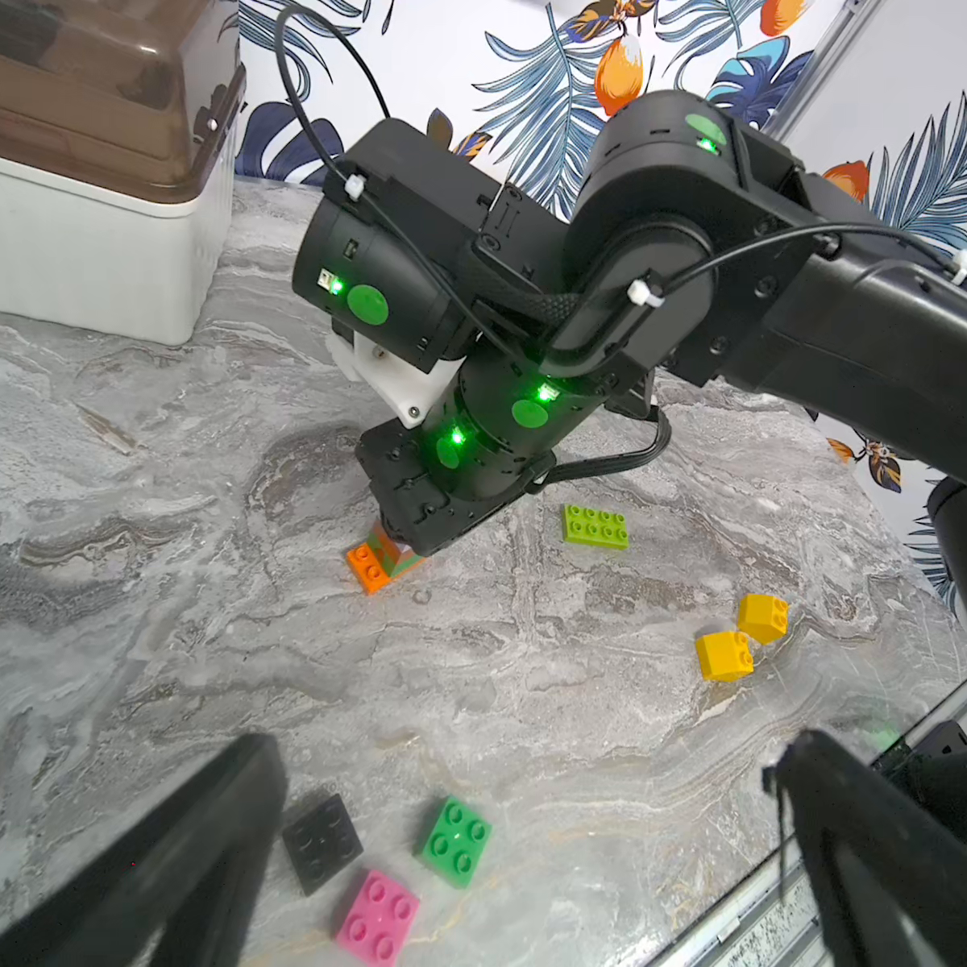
Prompt: How far across, left or right, is the green square brick at pixel (459,837) from the jaws, in cm? Round it.
Response: Left by 4 cm

Prompt: What two moves in the plane normal to the approach direction would put the TCP in line with the pink square brick at pixel (373,935), in cm? Round it.
Response: Left by 8 cm; down by 24 cm

Prompt: What is the projected distance from the fingertips to the green square brick at pixel (459,837) along the approach direction, in cm? Round it.
Response: 12 cm

Prompt: Would the hand remain short of the pink square brick at pixel (373,935) following a 19 cm forward move along its axis? (Y/N)
Response: N

